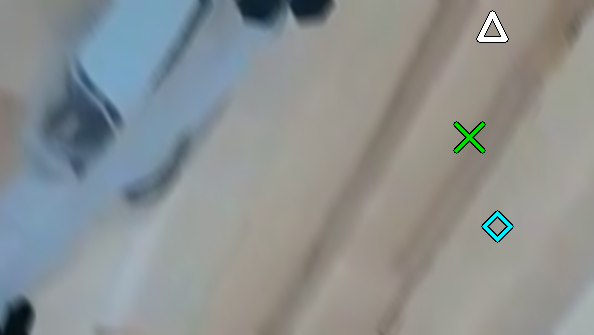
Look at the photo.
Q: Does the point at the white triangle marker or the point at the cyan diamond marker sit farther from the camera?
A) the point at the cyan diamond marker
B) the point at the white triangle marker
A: A
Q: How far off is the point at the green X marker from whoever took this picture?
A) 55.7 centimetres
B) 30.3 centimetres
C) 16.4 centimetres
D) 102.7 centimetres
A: B
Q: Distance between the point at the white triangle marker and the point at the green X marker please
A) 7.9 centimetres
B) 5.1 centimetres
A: B
